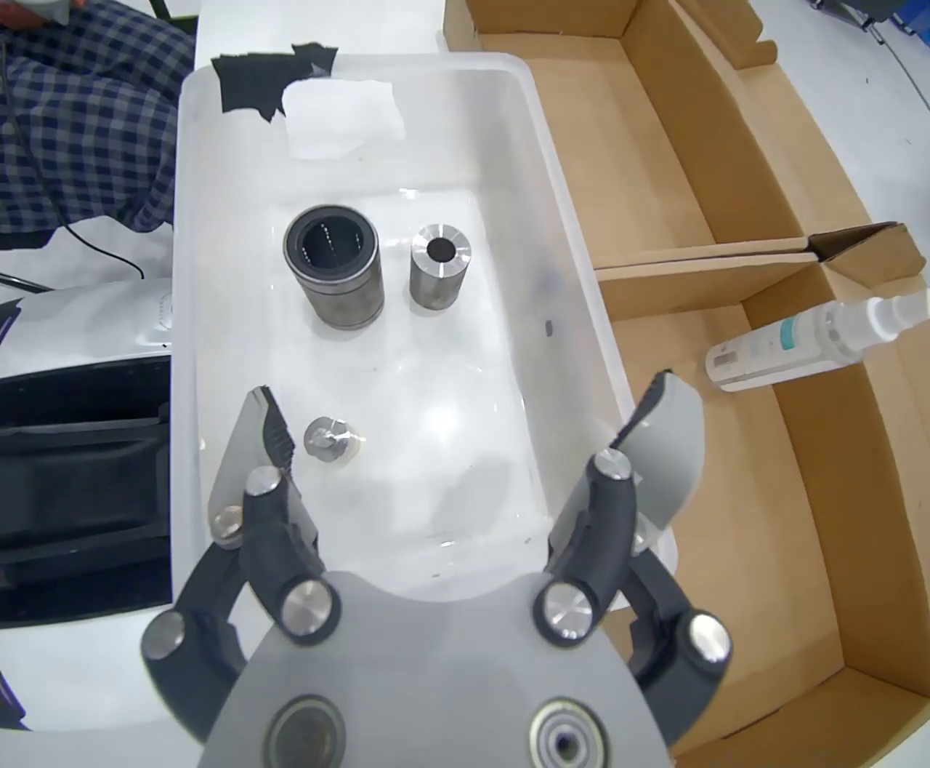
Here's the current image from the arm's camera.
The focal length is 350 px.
Query: I'd like to know the width of the grey metal cylinder near (330, 244). [cm] Answer in JSON.
Result: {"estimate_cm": 4.7}
Query: What's the overall length of the grey metal cylinder near (330, 244)? [cm] Answer in JSON.
Result: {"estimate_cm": 8.1}
Query: camera to the grey metal cylinder near (330, 244) distance pls
[cm] Answer in JSON.
Result: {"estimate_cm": 21.6}
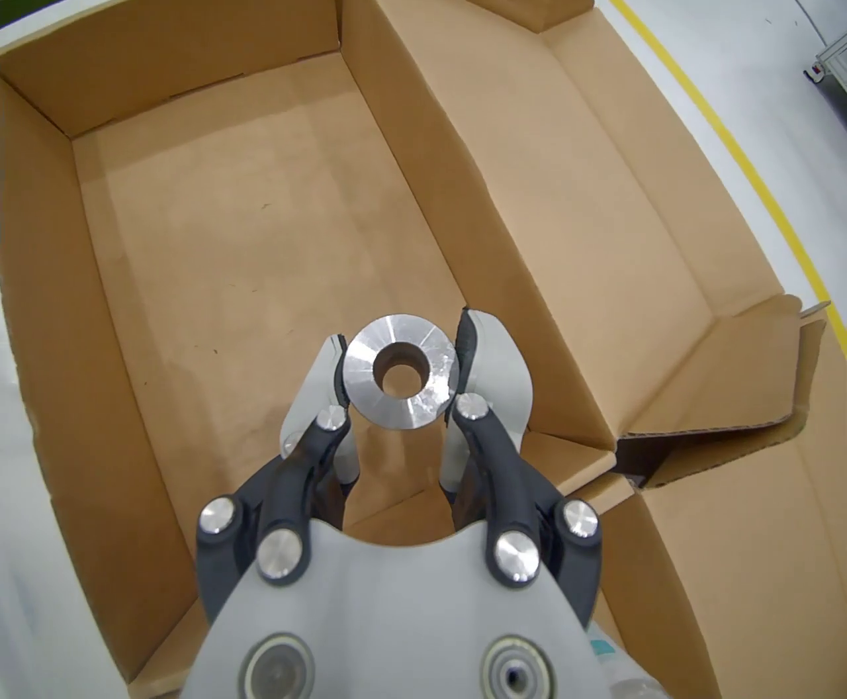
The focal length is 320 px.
Query: I'd like to know the width of the short metal cylinder near (433, 357). [cm] Answer in JSON.
Result: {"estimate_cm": 3.9}
Query: camera to the short metal cylinder near (433, 357) distance pls
[cm] Answer in JSON.
Result: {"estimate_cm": 11.0}
